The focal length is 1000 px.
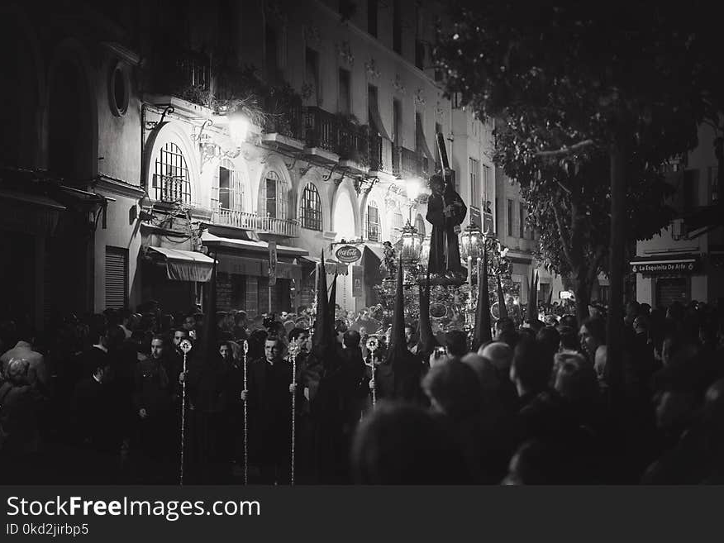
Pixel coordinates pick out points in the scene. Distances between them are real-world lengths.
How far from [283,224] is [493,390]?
23.3 meters

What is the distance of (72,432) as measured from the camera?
10.3m

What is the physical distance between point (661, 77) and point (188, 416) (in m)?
6.26

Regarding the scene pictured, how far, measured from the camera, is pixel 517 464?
11.8 ft

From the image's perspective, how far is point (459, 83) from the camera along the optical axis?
838 cm

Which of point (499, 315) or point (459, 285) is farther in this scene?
point (459, 285)

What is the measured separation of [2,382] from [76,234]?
10360 mm

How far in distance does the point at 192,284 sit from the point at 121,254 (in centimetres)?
299

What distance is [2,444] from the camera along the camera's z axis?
8896mm

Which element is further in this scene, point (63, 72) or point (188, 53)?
point (188, 53)

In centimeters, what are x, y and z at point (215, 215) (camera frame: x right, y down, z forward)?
(-365, -140, 2493)

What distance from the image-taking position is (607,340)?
25.6 ft

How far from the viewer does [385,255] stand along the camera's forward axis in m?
20.2

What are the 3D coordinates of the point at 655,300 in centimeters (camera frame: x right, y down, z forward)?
(921, 91, 3141)

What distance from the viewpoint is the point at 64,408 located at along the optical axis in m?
10.9

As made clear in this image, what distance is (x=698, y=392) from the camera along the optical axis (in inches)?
218

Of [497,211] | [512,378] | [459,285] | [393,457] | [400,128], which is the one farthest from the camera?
[497,211]

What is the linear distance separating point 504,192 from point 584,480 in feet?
148

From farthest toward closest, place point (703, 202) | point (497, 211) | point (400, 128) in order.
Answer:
point (497, 211) → point (400, 128) → point (703, 202)

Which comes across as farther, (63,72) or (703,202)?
(703,202)

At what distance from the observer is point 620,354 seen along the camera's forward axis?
7.55m

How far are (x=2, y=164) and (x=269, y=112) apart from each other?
1052 cm

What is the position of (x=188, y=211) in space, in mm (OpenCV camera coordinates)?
(-4079, -1421, 23590)
